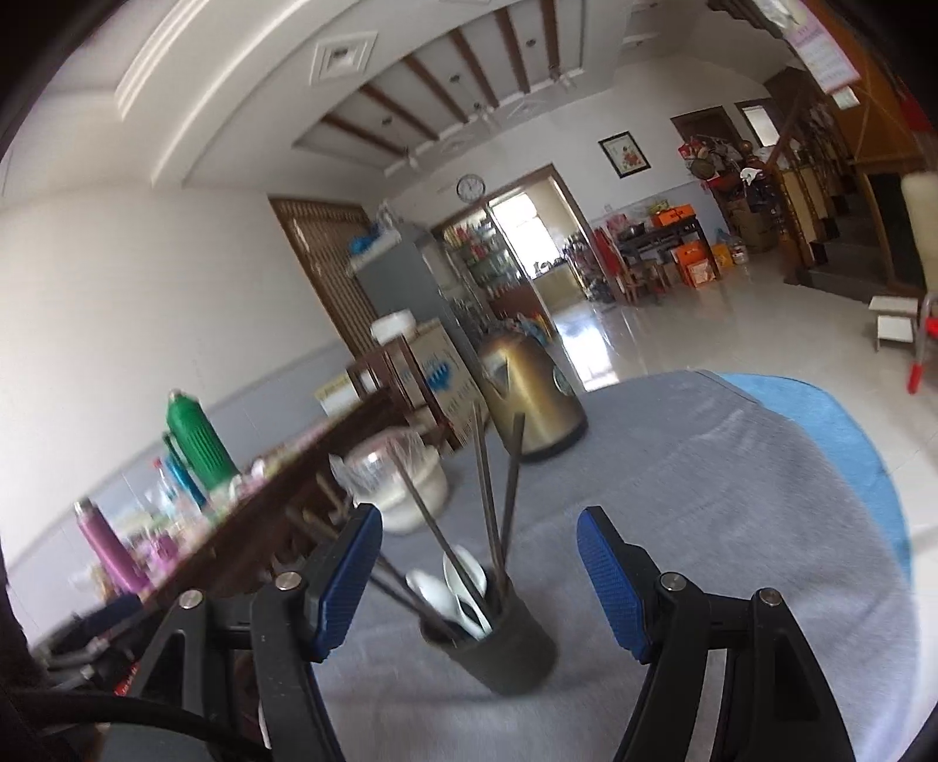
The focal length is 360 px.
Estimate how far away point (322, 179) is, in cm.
265.0
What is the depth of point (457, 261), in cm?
386.7
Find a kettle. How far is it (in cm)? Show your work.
Location: (522, 379)
Opposite edges: (497, 335), (557, 452)
Size in pixels = √((557 − 497)² + (452 − 335)²) = 131 px
True size ≈ 21.3 cm
Depth = focal length × true size / size in pixels = 360 × 21.3 / 131 = 58.5 cm
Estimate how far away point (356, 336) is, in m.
2.691
